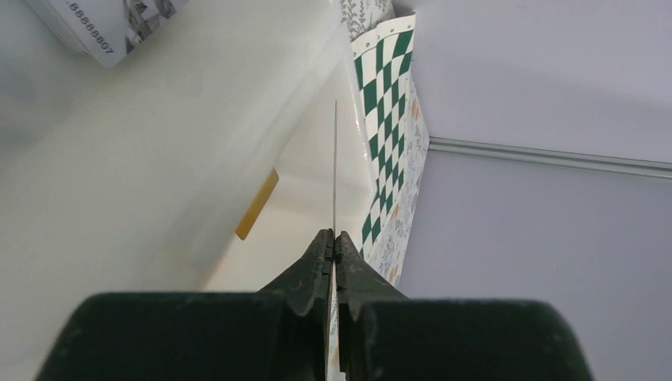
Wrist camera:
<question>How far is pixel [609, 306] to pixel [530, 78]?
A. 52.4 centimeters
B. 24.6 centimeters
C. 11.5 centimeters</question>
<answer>A</answer>
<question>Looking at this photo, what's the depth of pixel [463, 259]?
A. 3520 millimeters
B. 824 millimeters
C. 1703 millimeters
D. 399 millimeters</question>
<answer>B</answer>
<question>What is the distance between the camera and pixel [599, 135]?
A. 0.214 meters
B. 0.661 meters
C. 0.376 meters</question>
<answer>B</answer>
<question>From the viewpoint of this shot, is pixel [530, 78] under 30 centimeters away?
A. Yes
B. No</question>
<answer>B</answer>
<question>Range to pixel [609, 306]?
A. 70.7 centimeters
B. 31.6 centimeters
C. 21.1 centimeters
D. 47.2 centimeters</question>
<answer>A</answer>
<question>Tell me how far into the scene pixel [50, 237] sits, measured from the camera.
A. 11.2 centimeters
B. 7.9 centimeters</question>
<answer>A</answer>
